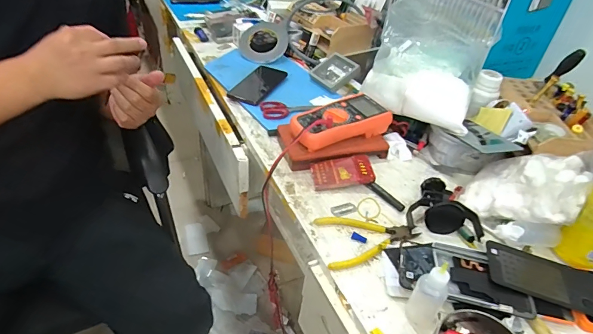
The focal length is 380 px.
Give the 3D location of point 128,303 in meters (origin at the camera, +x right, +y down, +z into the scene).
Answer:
(-0.332, 0.270, 0.747)

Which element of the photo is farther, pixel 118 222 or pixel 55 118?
pixel 118 222

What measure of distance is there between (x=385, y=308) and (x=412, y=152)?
33.9 centimetres

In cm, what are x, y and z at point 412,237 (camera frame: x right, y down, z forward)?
(17.2, 10.5, 56.2)

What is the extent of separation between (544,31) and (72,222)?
1.091m

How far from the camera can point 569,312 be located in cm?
47.6

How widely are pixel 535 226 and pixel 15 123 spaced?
87.2 centimetres

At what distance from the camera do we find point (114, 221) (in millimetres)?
793

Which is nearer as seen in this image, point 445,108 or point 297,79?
point 445,108

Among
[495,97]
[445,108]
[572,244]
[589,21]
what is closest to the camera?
[572,244]

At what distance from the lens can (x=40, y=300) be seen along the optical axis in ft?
2.256

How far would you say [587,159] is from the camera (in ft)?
1.811

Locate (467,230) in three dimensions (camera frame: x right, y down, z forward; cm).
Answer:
(25.4, 9.4, 56.0)

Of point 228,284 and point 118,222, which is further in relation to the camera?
point 228,284

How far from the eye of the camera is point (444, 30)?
0.684 metres

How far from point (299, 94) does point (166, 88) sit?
5.017 ft

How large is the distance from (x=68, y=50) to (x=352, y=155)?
0.456 metres

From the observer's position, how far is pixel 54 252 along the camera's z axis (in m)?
0.713

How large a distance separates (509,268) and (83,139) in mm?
799

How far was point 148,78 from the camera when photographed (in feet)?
2.215

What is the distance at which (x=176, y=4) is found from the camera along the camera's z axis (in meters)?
1.338

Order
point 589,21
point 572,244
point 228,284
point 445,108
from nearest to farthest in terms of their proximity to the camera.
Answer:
point 572,244, point 445,108, point 589,21, point 228,284

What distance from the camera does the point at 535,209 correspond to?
0.537 metres
